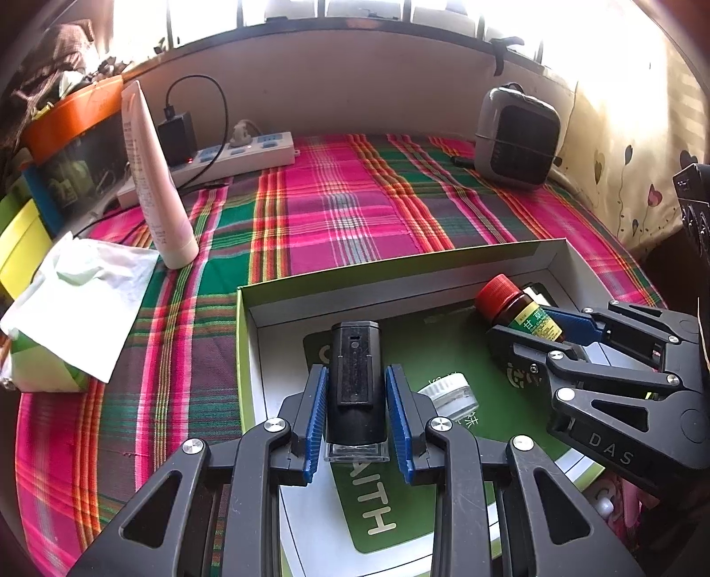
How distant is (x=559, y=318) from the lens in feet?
0.422

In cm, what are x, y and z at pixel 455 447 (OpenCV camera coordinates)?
(2.9, 4.2, 6.6)

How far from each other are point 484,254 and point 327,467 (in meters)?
0.151

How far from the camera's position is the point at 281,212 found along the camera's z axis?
0.228 metres

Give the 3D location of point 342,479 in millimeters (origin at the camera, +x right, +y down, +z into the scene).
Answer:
(-5, 79, 104)

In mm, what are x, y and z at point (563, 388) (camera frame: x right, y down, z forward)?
(78, 32, 77)

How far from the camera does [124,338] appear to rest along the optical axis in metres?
0.132

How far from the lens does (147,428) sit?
0.357 feet

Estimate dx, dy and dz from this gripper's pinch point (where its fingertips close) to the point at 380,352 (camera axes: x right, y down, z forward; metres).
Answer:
(0.013, -0.012, -0.007)

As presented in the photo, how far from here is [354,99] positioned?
0.369 meters

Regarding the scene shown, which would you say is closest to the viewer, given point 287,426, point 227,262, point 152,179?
point 287,426

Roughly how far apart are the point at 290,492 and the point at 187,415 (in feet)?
0.223

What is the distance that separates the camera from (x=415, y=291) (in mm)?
163

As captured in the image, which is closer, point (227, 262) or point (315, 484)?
point (315, 484)

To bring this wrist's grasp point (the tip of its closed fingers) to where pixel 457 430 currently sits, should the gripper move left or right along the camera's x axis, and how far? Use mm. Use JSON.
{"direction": "right", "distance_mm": 32}

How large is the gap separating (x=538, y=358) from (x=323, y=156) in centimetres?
33.4

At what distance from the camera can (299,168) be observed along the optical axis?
0.291 m

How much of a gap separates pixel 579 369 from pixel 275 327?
155mm

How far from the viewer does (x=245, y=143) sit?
29.4cm

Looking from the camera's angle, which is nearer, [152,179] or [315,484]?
[315,484]

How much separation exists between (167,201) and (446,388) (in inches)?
7.82

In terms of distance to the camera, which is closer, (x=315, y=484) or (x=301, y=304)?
(x=315, y=484)

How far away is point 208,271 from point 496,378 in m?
0.204

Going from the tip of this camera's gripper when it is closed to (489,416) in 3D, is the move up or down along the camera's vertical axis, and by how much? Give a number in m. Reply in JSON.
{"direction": "down", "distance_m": 0.025}

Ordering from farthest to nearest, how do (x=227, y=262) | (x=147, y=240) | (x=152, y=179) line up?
(x=147, y=240) > (x=227, y=262) > (x=152, y=179)

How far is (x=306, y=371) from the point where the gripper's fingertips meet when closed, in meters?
0.025

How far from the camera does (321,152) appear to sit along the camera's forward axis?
0.329 meters
